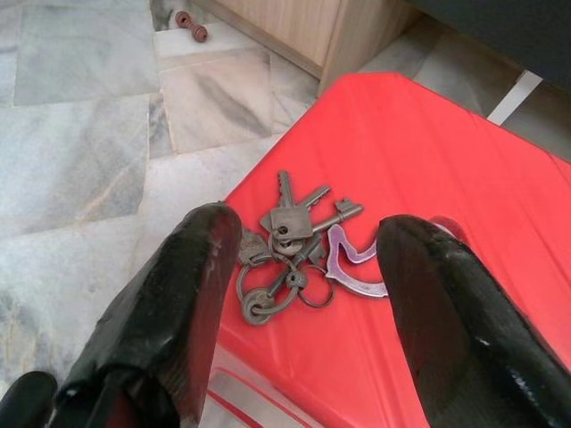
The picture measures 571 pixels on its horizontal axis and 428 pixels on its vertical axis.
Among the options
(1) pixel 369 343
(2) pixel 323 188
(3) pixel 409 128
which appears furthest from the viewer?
(3) pixel 409 128

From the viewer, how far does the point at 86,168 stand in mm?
718

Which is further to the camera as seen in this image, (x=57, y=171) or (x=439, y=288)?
(x=57, y=171)

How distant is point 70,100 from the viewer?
2.630ft

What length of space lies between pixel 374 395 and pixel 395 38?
1080mm

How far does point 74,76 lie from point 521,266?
0.95 metres

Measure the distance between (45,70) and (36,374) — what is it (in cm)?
67.7

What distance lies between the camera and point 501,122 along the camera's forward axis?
2.902 ft

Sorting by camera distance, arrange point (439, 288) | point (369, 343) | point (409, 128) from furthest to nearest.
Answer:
point (409, 128), point (369, 343), point (439, 288)

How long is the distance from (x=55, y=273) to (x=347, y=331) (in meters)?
0.59

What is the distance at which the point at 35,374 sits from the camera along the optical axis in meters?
0.52

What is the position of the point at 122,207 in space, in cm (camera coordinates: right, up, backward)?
(-30.8, 0.3, -68.2)

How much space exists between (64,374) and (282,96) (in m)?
0.70

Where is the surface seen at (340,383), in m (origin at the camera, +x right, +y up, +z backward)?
(0.027, -0.085, -0.174)

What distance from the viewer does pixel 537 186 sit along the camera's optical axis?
25.4 cm

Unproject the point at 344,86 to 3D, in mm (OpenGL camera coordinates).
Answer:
(48, 98, -286)

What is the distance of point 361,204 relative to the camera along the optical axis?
9.10 inches

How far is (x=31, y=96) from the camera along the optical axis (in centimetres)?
79.6

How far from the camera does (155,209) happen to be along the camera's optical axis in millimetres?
687

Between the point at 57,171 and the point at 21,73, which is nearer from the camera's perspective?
the point at 57,171

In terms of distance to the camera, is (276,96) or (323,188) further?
(276,96)

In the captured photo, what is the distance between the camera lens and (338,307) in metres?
0.20

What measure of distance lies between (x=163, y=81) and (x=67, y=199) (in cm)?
35.9
